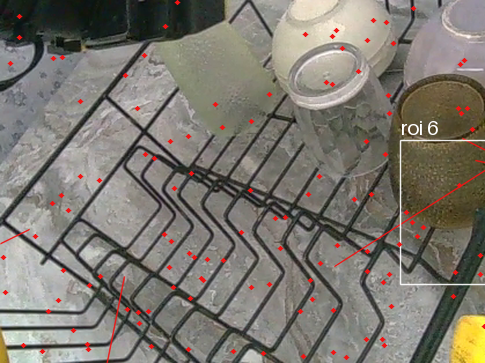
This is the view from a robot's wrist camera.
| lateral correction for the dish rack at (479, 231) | Right |
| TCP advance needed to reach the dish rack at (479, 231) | 94 mm |
